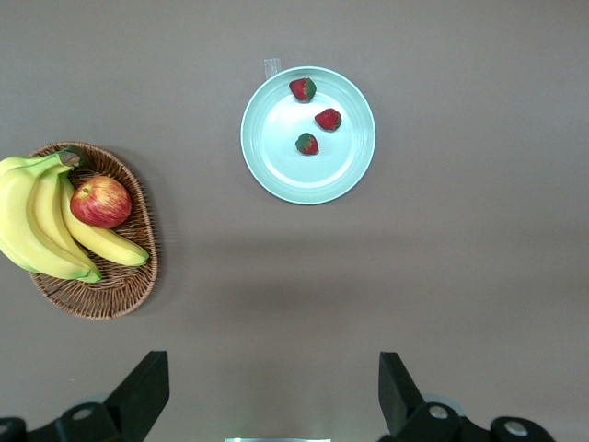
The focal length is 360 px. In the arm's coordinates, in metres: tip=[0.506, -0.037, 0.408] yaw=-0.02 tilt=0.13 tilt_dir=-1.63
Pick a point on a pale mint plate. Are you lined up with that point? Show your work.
Pale mint plate: pixel (299, 179)
Spot straight below the gripper: (291, 207)
Offset right in the image ≈ 0.013 m
Offset up in the image ≈ 0.045 m
Image right, in the arm's axes = (cos(yaw), sin(yaw)) = (cos(-0.02), sin(-0.02)) = (1.000, -0.020)
Image up, in the arm's axes = (-sin(yaw), cos(yaw)) = (0.020, 1.000)
Move = offset right * image right + offset up * image up = 0.013 * (1.000, -0.020) + 0.045 * (0.020, 1.000) = (0.014, 0.045) m
Goal = tip + move = (0.506, -0.037) + (0.014, 0.045) = (0.520, 0.008) m
Distance to move = sqrt(0.014^2 + 0.045^2) = 0.047 m
Lined up (within 0.02 m)? 0.047 >= 0.02, so no
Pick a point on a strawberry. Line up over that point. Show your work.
Strawberry: pixel (304, 87)
Spot straight below the gripper: (291, 207)
Offset right in the image ≈ 0.021 m
Offset up in the image ≈ 0.176 m
Image right, in the arm's axes = (cos(yaw), sin(yaw)) = (cos(-0.02), sin(-0.02)) = (1.000, -0.020)
Image up, in the arm's axes = (-sin(yaw), cos(yaw)) = (0.020, 1.000)
Move = offset right * image right + offset up * image up = 0.021 * (1.000, -0.020) + 0.176 * (0.020, 1.000) = (0.025, 0.176) m
Goal = tip + move = (0.506, -0.037) + (0.025, 0.176) = (0.531, 0.139) m
Distance to move = sqrt(0.025^2 + 0.176^2) = 0.178 m
Lined up already (within 0.02 m)? 0.178 >= 0.02, so no
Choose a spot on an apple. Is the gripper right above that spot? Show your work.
Apple: pixel (101, 202)
Spot straight below the gripper: (291, 207)
Offset right in the image ≈ -0.260 m
Offset up in the image ≈ 0.025 m
Image right, in the arm's axes = (cos(yaw), sin(yaw)) = (cos(-0.02), sin(-0.02)) = (1.000, -0.020)
Image up, in the arm's axes = (-sin(yaw), cos(yaw)) = (0.020, 1.000)
Move = offset right * image right + offset up * image up = -0.260 * (1.000, -0.020) + 0.025 * (0.020, 1.000) = (-0.260, 0.030) m
Goal = tip + move = (0.506, -0.037) + (-0.260, 0.030) = (0.246, -0.007) m
Distance to move = sqrt((-0.260)^2 + 0.030^2) = 0.262 m
Lined up (within 0.02 m)? 0.262 >= 0.02, so no
